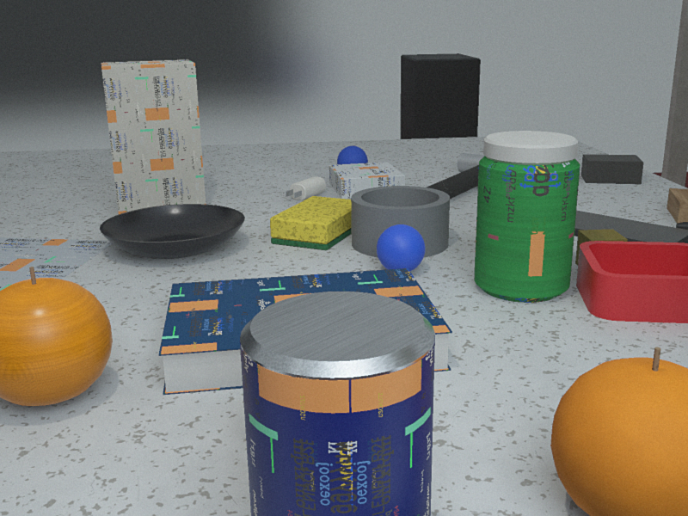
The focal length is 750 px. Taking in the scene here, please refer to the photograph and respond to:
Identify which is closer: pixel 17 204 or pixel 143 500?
pixel 143 500

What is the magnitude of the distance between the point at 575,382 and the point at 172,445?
0.702ft

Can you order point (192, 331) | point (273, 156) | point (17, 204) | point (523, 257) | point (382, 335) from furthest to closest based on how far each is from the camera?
point (273, 156)
point (17, 204)
point (523, 257)
point (192, 331)
point (382, 335)

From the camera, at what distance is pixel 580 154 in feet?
3.837

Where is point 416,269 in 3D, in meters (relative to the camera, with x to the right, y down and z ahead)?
(0.065, 0.010, 0.669)

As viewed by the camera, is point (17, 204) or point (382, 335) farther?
point (17, 204)

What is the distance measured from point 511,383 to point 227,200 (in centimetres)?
54.0

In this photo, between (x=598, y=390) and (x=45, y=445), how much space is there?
0.949 ft

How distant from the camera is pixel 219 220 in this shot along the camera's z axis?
775mm

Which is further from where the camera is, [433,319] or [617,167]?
[617,167]

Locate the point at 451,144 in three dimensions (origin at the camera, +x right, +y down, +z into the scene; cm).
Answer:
(18.4, -19.4, 127.5)

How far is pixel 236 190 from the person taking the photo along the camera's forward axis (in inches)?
38.30

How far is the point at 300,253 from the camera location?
2.359 ft

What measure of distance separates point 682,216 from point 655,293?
28.8cm

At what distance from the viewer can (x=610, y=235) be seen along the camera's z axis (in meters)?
0.652

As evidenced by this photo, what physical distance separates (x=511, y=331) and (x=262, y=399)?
31.2 cm

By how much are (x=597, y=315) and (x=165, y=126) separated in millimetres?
497

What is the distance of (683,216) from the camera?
790 mm

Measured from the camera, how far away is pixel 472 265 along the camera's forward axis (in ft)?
2.224

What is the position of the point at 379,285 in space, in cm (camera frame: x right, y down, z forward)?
(2.6, 2.1, 55.4)

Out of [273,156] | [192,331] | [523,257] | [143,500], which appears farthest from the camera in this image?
[273,156]

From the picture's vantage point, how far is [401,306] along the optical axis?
29.8cm

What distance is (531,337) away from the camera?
0.529m
